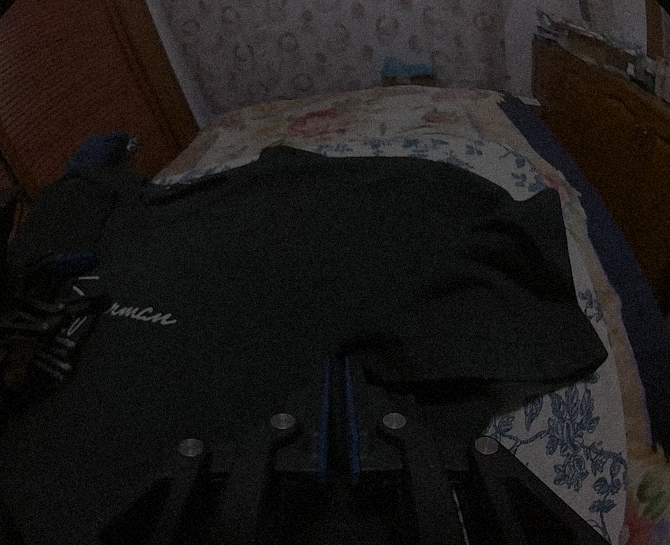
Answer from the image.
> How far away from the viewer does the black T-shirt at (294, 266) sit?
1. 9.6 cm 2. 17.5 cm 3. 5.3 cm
2. 17.5 cm
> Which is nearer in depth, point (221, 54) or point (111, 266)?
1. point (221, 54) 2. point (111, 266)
2. point (111, 266)
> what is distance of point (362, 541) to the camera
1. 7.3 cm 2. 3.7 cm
1. 7.3 cm
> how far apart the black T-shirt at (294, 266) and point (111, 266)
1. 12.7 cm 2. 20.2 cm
2. 20.2 cm
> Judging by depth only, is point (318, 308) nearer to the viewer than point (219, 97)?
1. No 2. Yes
2. Yes
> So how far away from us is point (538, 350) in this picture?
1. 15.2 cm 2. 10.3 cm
2. 10.3 cm
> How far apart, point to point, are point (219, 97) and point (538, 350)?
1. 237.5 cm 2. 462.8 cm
1. 237.5 cm
